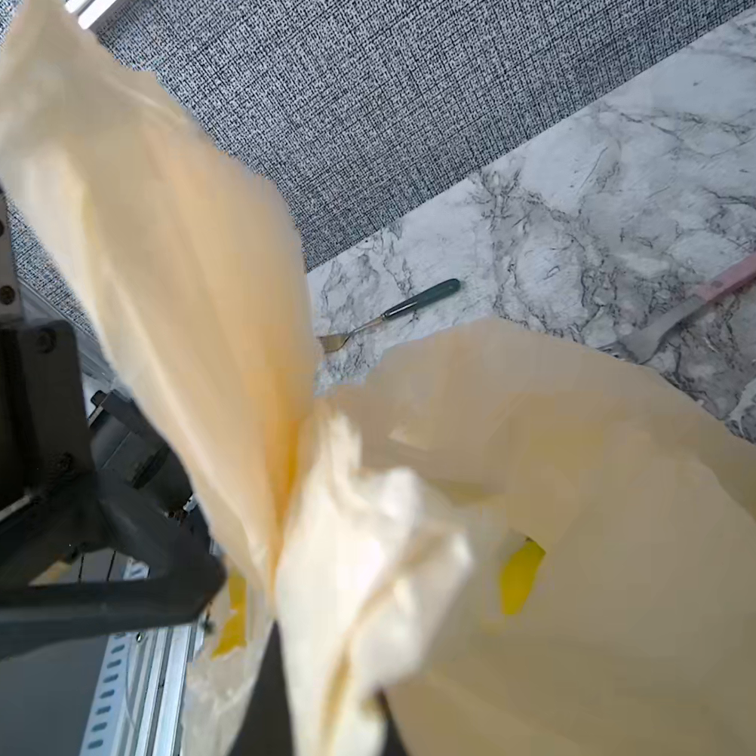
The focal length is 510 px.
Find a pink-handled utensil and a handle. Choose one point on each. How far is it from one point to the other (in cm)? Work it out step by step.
Pink-handled utensil: at (641, 342), depth: about 37.2 cm
Handle: at (445, 288), depth: about 52.2 cm
Gap across the image: about 11.5 cm
Depth gap = 52.2 - 37.2 = 15.0 cm
Distance = sqrt(gap across the image^2 + depth gap^2) = sqrt(11.5^2 + 15.0^2) = 18.9 cm
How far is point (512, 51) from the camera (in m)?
0.617
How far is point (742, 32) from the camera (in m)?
0.514
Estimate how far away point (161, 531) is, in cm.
13.4
